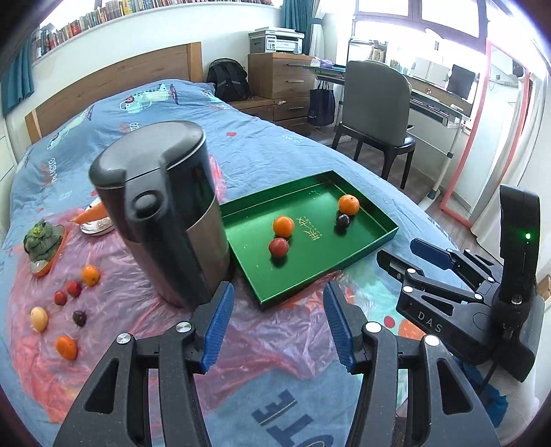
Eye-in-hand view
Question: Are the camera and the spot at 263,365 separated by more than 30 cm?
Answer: no

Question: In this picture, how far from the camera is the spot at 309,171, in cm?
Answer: approximately 53.5 cm

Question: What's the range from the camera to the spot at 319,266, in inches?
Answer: approximately 13.6 in

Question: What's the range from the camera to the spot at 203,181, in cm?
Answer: approximately 19.7 cm

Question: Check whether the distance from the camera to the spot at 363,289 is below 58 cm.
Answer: yes

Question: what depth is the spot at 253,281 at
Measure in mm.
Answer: approximately 326 mm

